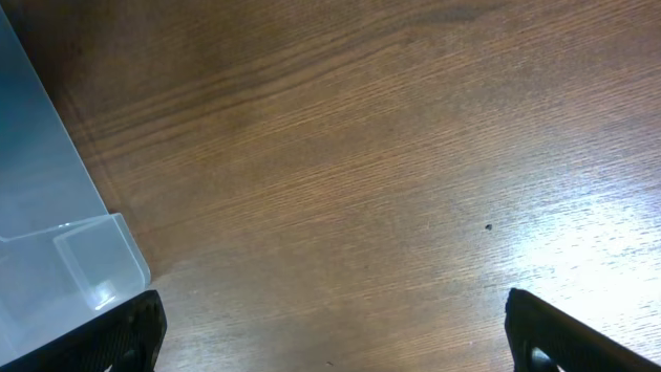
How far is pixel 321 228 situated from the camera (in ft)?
0.902

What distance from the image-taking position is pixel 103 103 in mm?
279

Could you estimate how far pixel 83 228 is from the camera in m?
0.301

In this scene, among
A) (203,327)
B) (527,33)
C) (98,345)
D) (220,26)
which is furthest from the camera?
(203,327)

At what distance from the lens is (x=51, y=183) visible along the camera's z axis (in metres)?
0.297

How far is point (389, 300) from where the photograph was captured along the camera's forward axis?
0.915 feet

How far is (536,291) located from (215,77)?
29.9 cm

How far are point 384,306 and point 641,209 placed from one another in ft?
0.655

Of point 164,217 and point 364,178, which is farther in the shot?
point 164,217

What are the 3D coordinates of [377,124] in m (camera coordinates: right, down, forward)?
(0.035, -0.046, 0.255)

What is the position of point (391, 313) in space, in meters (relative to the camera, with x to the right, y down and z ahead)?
(0.051, 0.106, 0.281)

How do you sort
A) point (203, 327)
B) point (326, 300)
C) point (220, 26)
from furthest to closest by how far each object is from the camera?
point (203, 327)
point (326, 300)
point (220, 26)

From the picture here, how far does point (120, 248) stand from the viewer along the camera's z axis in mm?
299

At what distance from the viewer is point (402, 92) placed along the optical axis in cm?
24.8

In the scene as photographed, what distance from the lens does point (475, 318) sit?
27.3 centimetres

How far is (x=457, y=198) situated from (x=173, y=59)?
0.245m

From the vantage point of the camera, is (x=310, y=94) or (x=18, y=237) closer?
(x=310, y=94)

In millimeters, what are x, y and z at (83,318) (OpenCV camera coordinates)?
(-234, 126, 318)

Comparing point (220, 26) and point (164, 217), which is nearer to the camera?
point (220, 26)

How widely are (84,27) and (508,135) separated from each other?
1.113ft

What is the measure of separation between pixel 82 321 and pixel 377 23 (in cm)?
37.2

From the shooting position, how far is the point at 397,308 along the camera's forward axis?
0.917 ft

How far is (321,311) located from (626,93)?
0.275 meters
